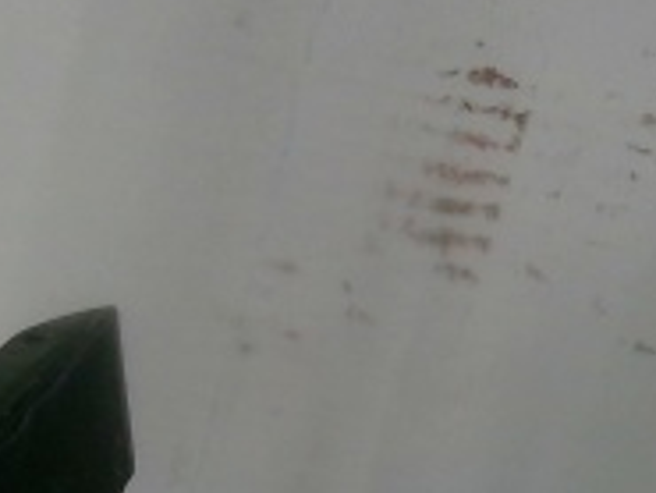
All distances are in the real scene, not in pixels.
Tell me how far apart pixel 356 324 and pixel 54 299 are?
11.0 cm

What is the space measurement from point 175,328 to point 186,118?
0.074m

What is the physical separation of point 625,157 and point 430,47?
7.6cm

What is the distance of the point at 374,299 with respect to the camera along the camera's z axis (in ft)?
0.878

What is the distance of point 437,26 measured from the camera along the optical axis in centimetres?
26.6

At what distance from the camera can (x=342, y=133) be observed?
26.9 cm

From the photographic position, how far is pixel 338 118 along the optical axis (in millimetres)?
270

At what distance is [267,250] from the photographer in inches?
10.72

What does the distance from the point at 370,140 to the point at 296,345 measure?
0.076m

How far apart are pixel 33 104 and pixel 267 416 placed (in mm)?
140

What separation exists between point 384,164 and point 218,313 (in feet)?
0.258

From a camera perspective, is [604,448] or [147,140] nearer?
[604,448]

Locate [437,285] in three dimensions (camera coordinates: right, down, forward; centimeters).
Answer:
(3.8, 1.4, 26.5)

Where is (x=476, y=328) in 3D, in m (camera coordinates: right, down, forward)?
(0.052, 0.028, 0.263)

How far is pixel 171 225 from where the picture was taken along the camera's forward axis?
0.277 m

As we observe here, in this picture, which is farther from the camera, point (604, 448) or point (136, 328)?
point (136, 328)

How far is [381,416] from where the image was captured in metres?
0.267

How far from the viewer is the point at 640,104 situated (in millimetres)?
257

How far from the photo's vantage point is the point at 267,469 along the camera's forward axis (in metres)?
0.272

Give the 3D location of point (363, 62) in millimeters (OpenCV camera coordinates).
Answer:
(12, -63, 269)
